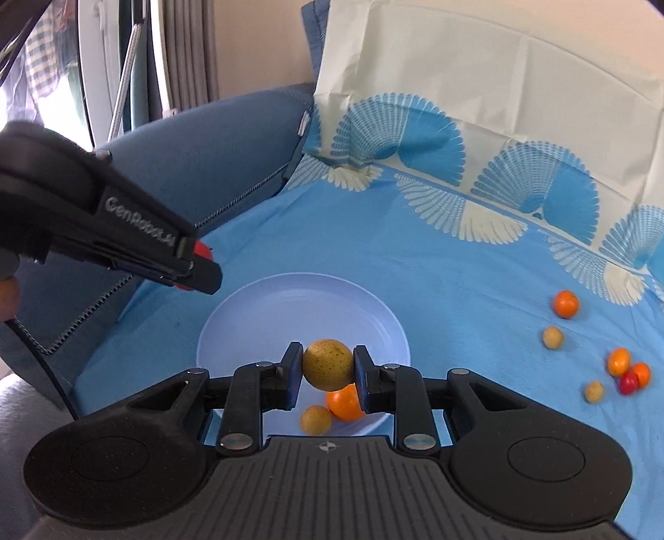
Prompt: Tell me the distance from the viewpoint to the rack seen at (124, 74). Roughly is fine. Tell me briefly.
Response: The rack seen at (124, 74) sits 19 inches from the camera.

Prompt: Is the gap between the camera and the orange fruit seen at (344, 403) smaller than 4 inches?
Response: No.

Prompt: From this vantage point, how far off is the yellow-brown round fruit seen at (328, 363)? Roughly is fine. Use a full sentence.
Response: From the viewpoint of this photo, the yellow-brown round fruit seen at (328, 363) is 5 inches away.

